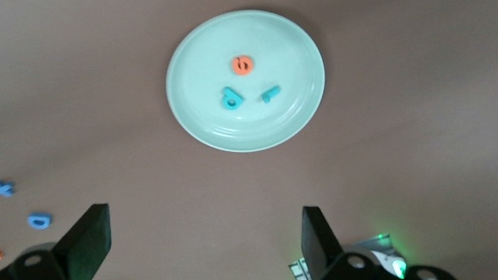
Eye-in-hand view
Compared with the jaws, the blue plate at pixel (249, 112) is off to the right.
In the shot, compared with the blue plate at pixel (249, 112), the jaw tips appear lower.
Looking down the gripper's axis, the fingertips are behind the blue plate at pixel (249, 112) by 29.8 centimetres.
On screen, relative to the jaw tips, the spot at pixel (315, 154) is higher.
